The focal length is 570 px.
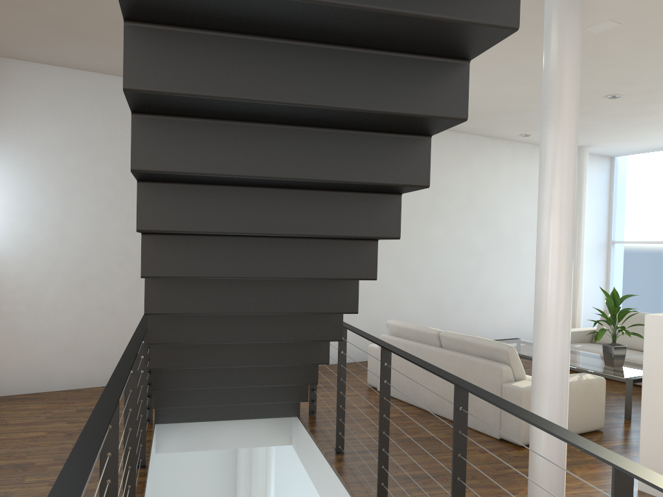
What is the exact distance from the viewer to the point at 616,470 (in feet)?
3.75

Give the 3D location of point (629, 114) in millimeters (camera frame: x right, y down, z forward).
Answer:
(2726, -1363, 5259)

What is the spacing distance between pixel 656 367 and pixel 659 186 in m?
5.31

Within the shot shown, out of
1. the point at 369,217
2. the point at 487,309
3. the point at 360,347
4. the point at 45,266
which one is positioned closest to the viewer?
the point at 369,217

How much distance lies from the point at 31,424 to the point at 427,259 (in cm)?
397

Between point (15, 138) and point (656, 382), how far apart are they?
4.28 metres

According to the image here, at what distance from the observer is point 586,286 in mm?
7439

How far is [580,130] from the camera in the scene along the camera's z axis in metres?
5.98

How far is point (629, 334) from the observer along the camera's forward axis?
4133 mm

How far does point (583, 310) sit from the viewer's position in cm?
742

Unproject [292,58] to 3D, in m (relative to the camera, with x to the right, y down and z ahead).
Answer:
(-0.10, -0.53, 1.49)

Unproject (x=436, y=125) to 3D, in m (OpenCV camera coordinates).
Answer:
(0.31, -0.41, 1.69)

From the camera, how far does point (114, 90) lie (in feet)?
14.5

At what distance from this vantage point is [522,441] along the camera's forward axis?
3282mm

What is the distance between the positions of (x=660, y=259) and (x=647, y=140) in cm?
160

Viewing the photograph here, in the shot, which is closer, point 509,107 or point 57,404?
point 57,404

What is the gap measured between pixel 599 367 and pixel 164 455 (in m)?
4.00

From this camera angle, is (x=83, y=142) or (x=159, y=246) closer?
(x=159, y=246)

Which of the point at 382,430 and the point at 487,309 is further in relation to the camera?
the point at 487,309

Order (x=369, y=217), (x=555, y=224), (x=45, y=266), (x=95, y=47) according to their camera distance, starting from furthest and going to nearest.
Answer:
(x=45, y=266)
(x=95, y=47)
(x=555, y=224)
(x=369, y=217)

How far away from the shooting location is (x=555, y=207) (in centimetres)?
234

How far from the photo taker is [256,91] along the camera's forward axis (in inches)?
57.8

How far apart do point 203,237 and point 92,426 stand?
0.99 meters
